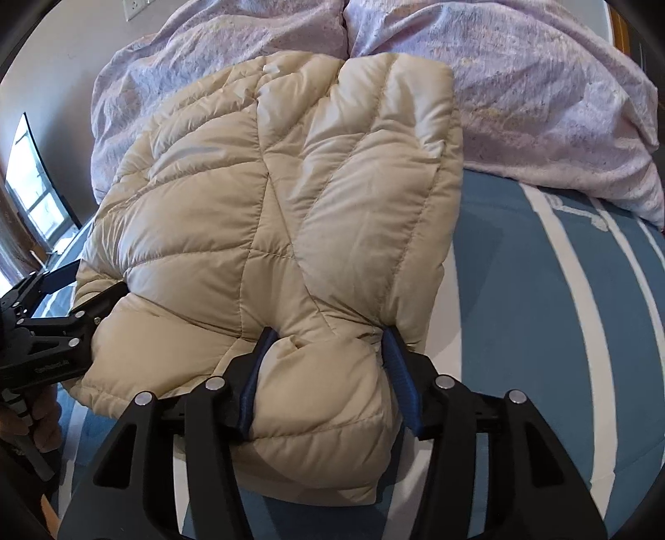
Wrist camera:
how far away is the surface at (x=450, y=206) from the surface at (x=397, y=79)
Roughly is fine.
around 76 millimeters
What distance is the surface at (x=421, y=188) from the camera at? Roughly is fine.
around 97 millimeters
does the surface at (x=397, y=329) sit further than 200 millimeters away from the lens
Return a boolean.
false
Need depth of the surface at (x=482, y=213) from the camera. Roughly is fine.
around 197 millimeters
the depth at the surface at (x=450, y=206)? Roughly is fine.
around 100 millimeters
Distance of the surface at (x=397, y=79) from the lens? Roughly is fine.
around 105 millimeters
